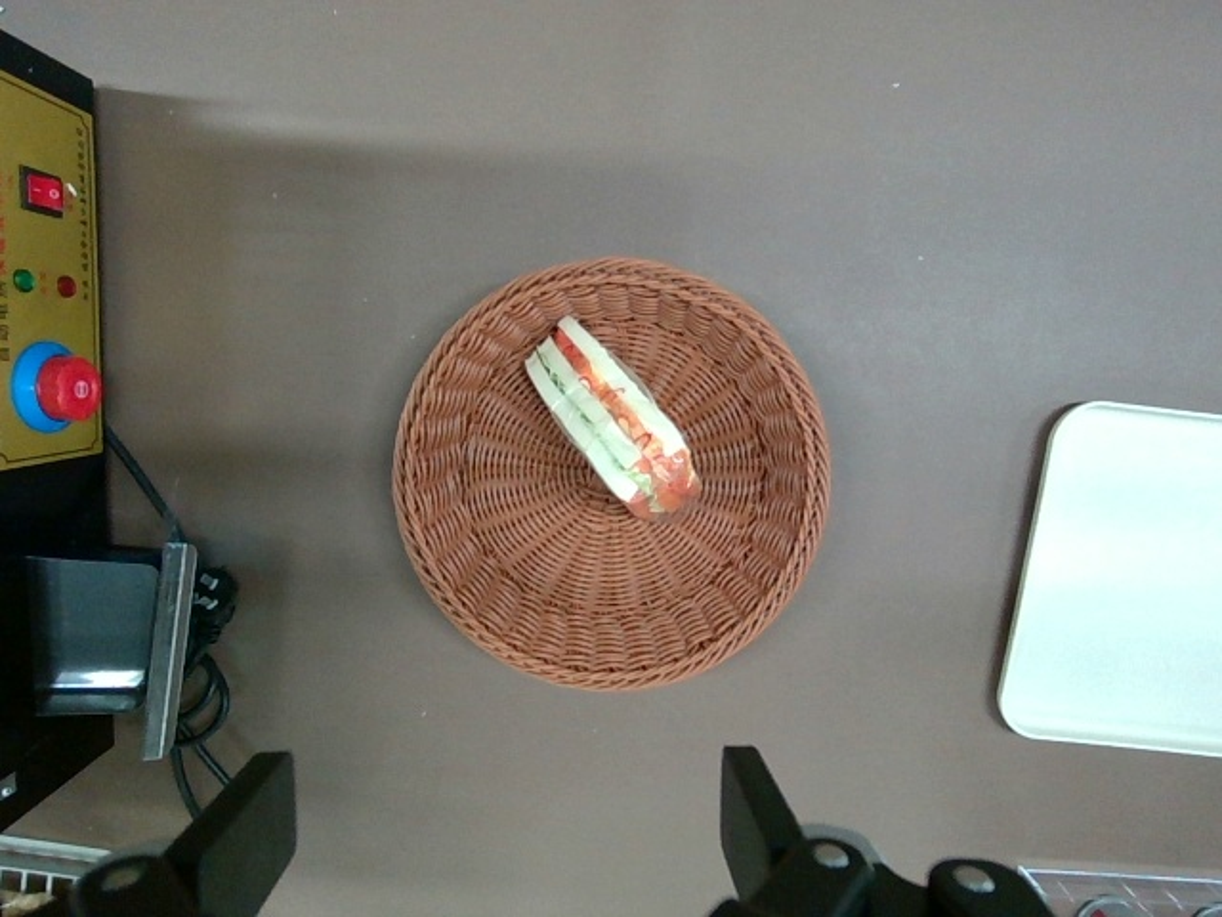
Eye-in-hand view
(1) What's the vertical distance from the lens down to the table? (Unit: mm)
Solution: It's 547 millimetres up.
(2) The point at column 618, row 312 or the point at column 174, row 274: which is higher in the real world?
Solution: The point at column 618, row 312 is higher.
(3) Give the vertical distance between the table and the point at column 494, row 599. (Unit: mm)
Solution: It's 27 millimetres up.
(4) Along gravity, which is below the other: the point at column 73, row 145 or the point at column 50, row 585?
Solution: The point at column 73, row 145 is lower.
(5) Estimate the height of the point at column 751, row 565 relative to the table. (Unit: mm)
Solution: It's 27 millimetres up.
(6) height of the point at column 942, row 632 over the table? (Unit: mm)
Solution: It's 0 millimetres up.
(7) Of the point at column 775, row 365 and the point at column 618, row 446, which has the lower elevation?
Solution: It's the point at column 775, row 365.
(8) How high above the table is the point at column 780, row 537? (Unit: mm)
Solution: It's 36 millimetres up.
